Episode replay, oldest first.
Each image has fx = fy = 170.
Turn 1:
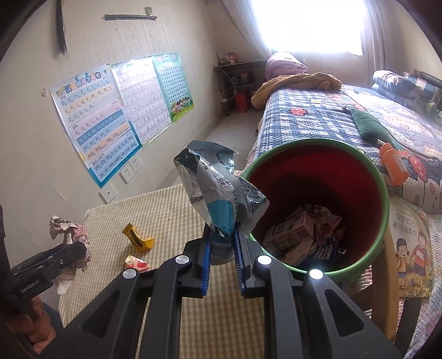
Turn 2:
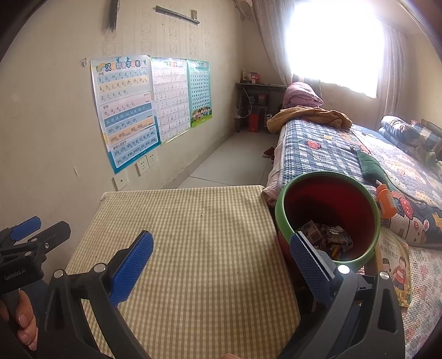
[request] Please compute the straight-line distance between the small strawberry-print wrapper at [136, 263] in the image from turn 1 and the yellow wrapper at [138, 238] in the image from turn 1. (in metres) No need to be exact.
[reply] 0.06 m
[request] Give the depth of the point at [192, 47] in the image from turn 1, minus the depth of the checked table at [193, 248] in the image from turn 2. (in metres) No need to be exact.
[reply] 0.98 m
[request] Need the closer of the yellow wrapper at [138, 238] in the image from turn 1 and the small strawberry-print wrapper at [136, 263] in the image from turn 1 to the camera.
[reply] The small strawberry-print wrapper
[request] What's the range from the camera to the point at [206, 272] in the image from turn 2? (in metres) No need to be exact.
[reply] 0.31 m
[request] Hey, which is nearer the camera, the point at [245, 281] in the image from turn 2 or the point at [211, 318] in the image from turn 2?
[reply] The point at [211, 318] in the image from turn 2
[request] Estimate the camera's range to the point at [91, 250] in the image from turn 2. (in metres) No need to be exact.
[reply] 0.33 m
